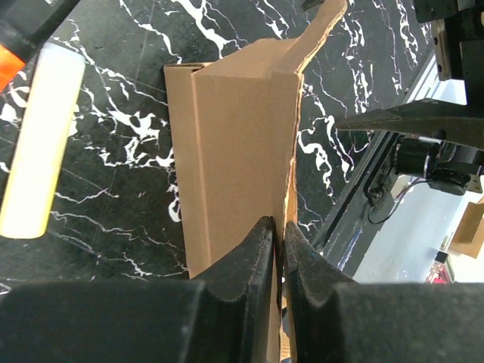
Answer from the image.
If the marker at <10, 29> were pushed to the left in the image, would it end up nearer the photo's centre?
=> no
If this photo were rotated 90 degrees counterclockwise, would the marker at <10, 29> end up nearer the bottom or top?
=> bottom
